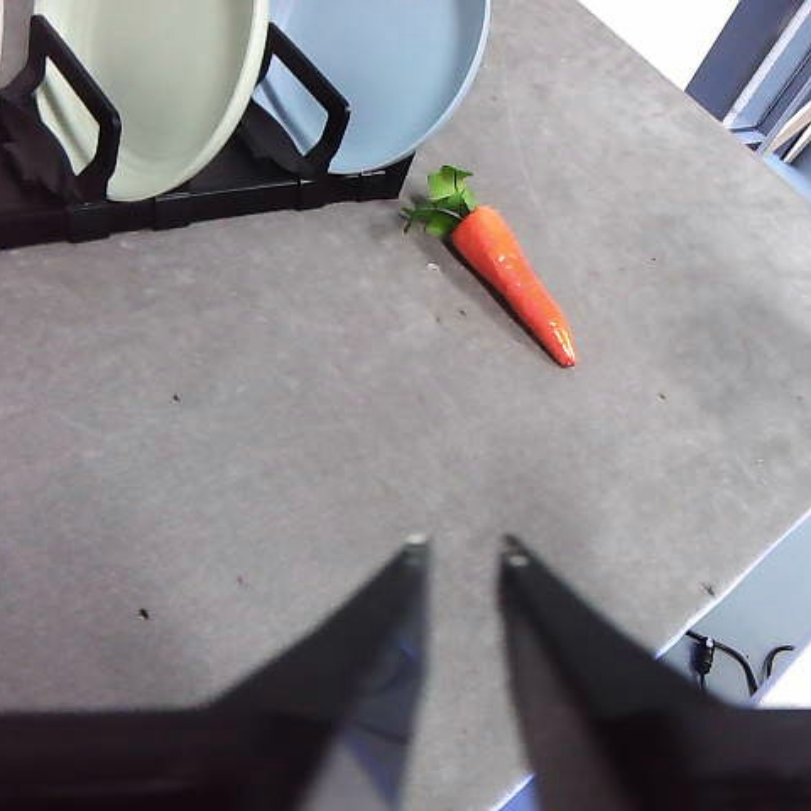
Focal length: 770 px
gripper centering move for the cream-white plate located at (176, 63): 16.8 cm to the left and 10.2 cm up.
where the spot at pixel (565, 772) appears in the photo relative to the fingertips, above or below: Below.
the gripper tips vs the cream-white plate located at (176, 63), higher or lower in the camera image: Lower.
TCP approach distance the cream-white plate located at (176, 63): 37.5 cm.
